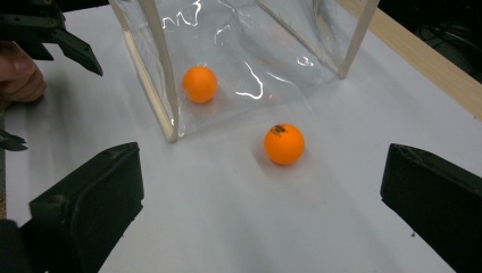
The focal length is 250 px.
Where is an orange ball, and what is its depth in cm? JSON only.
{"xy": [199, 81], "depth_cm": 26.3}
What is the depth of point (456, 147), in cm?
27.8
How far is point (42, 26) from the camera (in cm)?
19.1
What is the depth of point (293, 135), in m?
0.23
